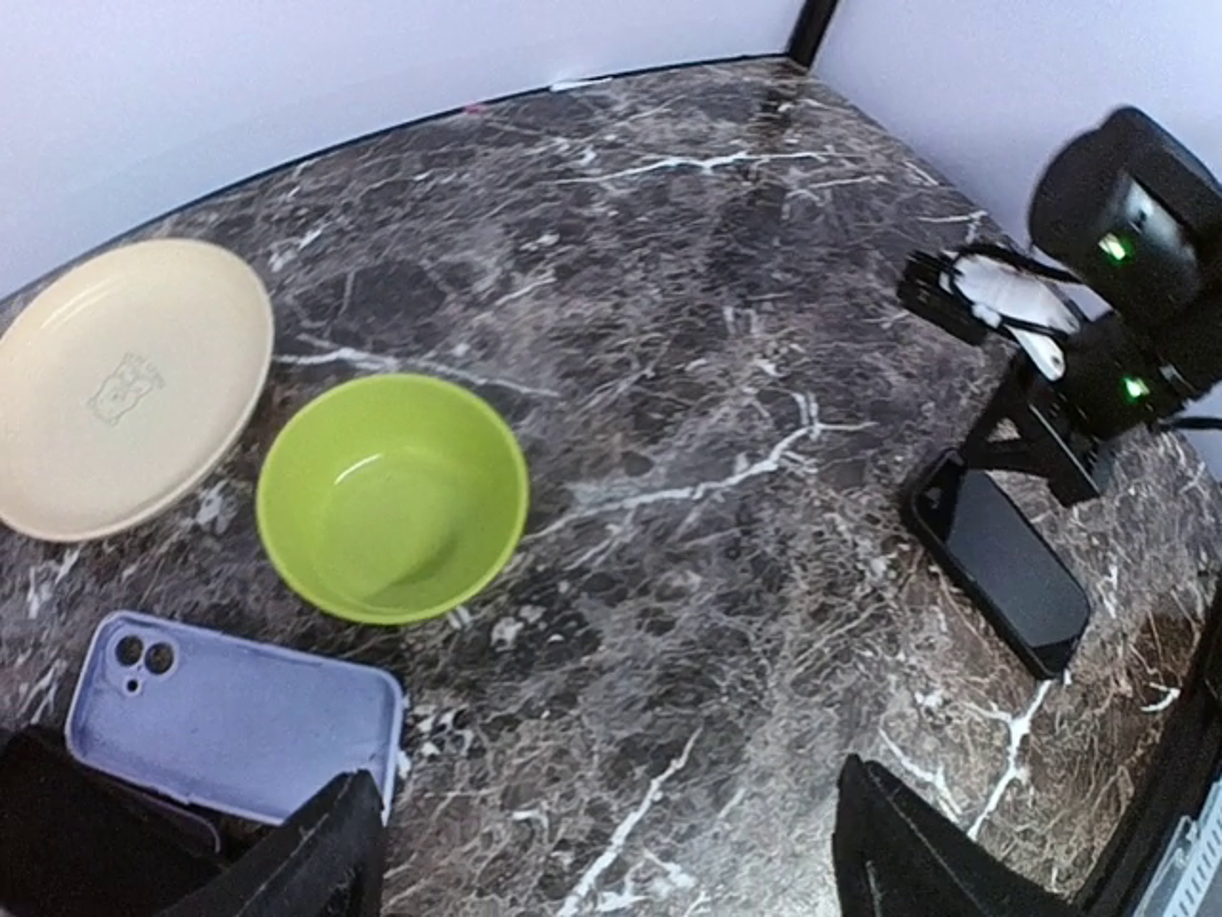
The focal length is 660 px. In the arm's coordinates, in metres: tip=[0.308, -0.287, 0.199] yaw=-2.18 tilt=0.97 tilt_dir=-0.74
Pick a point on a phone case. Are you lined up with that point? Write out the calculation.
Phone case: pixel (239, 723)
Spot straight below the gripper: (526, 814)
Offset right in the image ≈ -0.127 m
Offset up in the image ≈ 0.028 m
Image right, in the arm's axes = (cos(yaw), sin(yaw)) = (cos(-2.18), sin(-2.18)) = (-0.572, -0.820)
Image up, in the arm's axes = (-sin(yaw), cos(yaw)) = (0.820, -0.572)
Move = offset right × image right + offset up × image up = -0.127 × (-0.572, -0.820) + 0.028 × (0.820, -0.572) = (0.096, 0.088) m
New position = tip + move = (0.308, -0.287) + (0.096, 0.088) = (0.404, -0.199) m
Distance to move = √(0.096² + 0.088²) = 0.130 m
Lined up (within 0.02 m)? 0.130 ≥ 0.02, so no
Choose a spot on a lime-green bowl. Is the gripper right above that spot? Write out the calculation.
Lime-green bowl: pixel (392, 493)
Spot straight below the gripper: (526, 814)
Offset right in the image ≈ -0.068 m
Offset up in the image ≈ 0.141 m
Image right, in the arm's axes = (cos(yaw), sin(yaw)) = (cos(-2.18), sin(-2.18)) = (-0.572, -0.820)
Image up, in the arm's axes = (-sin(yaw), cos(yaw)) = (0.820, -0.572)
Move = offset right × image right + offset up × image up = -0.068 × (-0.572, -0.820) + 0.141 × (0.820, -0.572) = (0.155, -0.025) m
New position = tip + move = (0.308, -0.287) + (0.155, -0.025) = (0.463, -0.312) m
Distance to move = √(0.155² + (-0.025)²) = 0.157 m
Lined up (within 0.02 m)? 0.157 ≥ 0.02, so no
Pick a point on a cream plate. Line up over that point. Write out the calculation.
Cream plate: pixel (125, 383)
Spot straight below the gripper: (526, 814)
Offset right in the image ≈ -0.241 m
Offset up in the image ≈ 0.197 m
Image right, in the arm's axes = (cos(yaw), sin(yaw)) = (cos(-2.18), sin(-2.18)) = (-0.572, -0.820)
Image up, in the arm's axes = (-sin(yaw), cos(yaw)) = (0.820, -0.572)
Move = offset right × image right + offset up × image up = -0.241 × (-0.572, -0.820) + 0.197 × (0.820, -0.572) = (0.299, 0.085) m
New position = tip + move = (0.308, -0.287) + (0.299, 0.085) = (0.607, -0.202) m
Distance to move = √(0.299² + 0.085²) = 0.311 m
Lined up already (within 0.02 m)? 0.311 ≥ 0.02, so no
